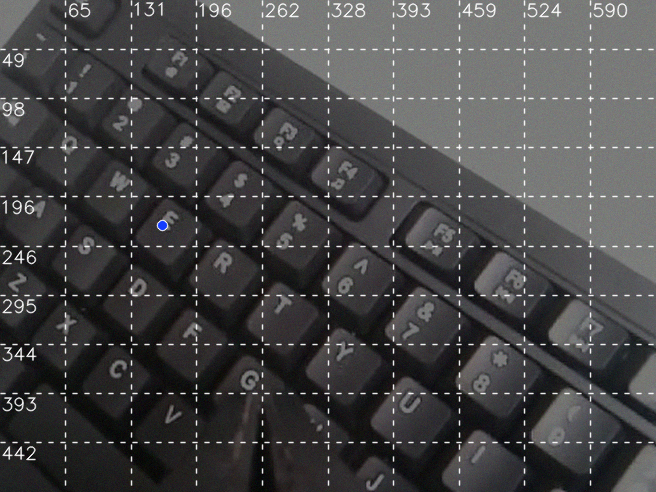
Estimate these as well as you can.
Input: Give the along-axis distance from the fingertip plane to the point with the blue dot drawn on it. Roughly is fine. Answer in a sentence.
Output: Measured along the approach axis, the fingertips are short of the point with the blue dot drawn on it by 7 centimetres.
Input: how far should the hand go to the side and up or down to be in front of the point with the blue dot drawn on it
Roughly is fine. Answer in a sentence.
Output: The planar move that aligns the end effector with the point with the blue dot drawn on it is 2 centimetres left and 3 centimetres up.
